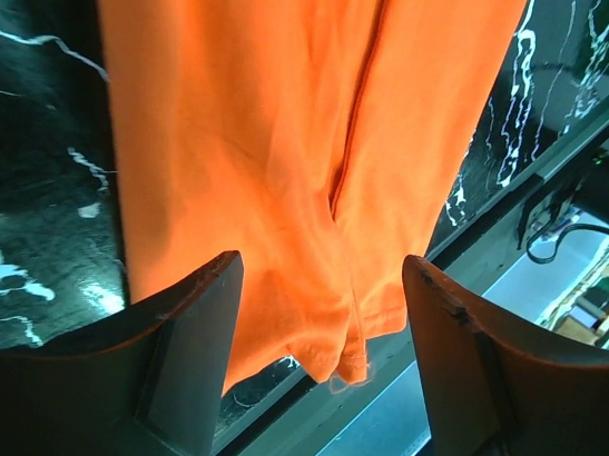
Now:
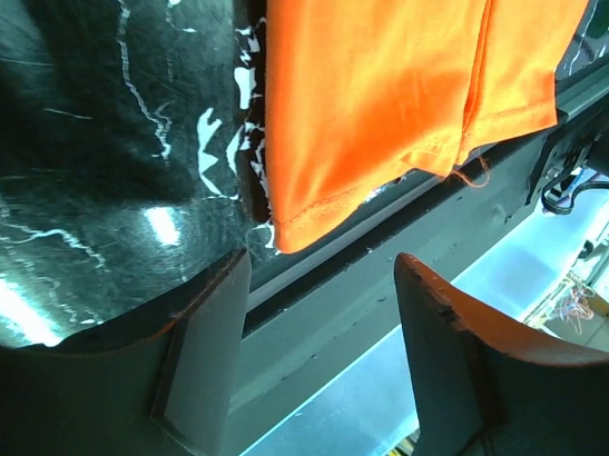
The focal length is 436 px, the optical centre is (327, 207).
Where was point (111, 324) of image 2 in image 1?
on the gripper
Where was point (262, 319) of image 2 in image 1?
[295, 399]
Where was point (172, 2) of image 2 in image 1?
hidden
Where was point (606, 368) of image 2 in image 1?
on the gripper
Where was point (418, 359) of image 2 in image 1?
on the gripper
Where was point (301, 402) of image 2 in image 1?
[337, 431]
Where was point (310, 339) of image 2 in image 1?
[334, 397]
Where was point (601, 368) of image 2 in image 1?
on the gripper
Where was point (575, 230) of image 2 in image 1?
hidden
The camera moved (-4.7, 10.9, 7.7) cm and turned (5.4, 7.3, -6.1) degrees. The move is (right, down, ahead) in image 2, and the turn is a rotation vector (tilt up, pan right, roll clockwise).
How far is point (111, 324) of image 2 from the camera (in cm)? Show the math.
In image 1: it moves with the camera, so can't triangulate
Estimated depth: about 8.3 cm
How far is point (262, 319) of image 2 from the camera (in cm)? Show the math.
In image 1: (295, 399)
Lens distortion: small
Without the rotation = (295, 399) rotated by (-5.4, -7.3, 6.1) degrees = (211, 447)
Disparity in y = 447 - 319 = 128 px
Pixels from centre = 447 - 207 = 240 px
Depth = (focal length * move down - pixels from centre * move ahead) / disparity = (436 * 10.9 - 240 * 7.7) / 128 = (4752.4 - 1848) / 128 = 2904.4 / 128 = 22.7 cm
